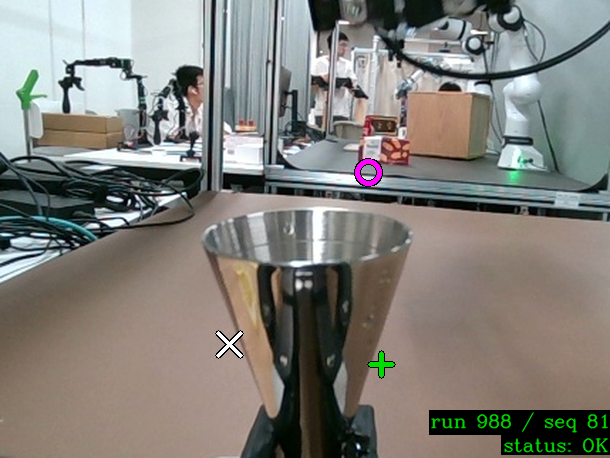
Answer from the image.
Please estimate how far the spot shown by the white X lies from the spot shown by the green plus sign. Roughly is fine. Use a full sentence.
A straight line from the spot shown by the white X to the spot shown by the green plus sign would be 132 millimetres long.
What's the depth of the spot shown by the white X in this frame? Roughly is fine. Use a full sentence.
From the lens, the spot shown by the white X is about 483 millimetres away.
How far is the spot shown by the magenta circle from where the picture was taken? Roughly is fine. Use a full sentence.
The camera sees the spot shown by the magenta circle at a depth of 1957 millimetres.
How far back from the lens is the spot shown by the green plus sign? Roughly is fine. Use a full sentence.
In camera coordinates, the spot shown by the green plus sign has a depth of 456 millimetres.
